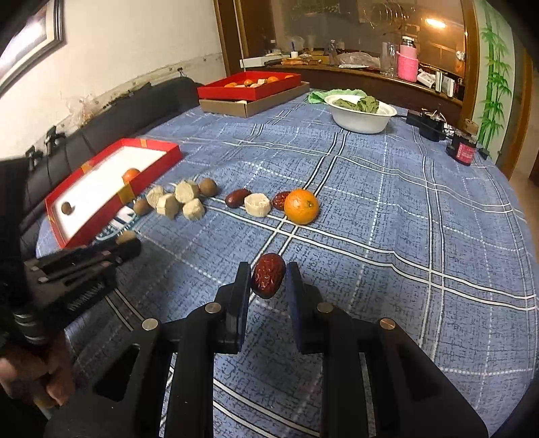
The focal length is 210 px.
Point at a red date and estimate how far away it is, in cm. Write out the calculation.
Pixel: (267, 275)
Opposite edges: (259, 297), (276, 253)
Span in the image = sqrt((276 - 259)^2 + (297 - 253)^2) = 47 px
Actual span: about 2.7 cm
Depth = focal length * actual span / span in the image = 210 * 2.7 / 47 = 12.1 cm
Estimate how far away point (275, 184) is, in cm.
24.9
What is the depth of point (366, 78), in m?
0.584
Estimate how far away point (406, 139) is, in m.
0.321
